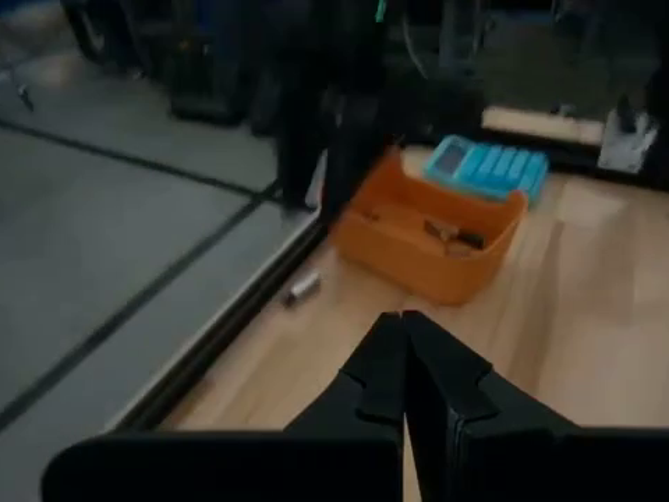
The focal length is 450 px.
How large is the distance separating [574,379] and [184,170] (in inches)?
91.60

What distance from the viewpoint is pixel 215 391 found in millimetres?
404

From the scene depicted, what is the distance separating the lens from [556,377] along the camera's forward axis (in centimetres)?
38.5

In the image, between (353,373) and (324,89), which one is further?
(324,89)

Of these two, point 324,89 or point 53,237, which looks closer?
point 324,89

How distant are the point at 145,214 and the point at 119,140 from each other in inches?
35.56

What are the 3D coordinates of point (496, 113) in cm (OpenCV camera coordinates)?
(28.3, -23.9, 77.5)

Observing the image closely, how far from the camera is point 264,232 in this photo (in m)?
1.946

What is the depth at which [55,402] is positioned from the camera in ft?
4.510

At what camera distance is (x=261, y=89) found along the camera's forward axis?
285 mm

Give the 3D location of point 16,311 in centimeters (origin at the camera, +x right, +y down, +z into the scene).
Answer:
(-116.9, 22.4, 168.9)

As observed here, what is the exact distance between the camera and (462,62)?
2.917 meters

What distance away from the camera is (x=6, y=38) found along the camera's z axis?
11.463 feet

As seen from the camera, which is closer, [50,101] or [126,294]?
[126,294]

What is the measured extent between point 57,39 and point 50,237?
2.662 meters

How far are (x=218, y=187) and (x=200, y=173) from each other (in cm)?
19.6

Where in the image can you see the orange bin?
(427, 241)

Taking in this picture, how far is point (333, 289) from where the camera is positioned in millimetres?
490
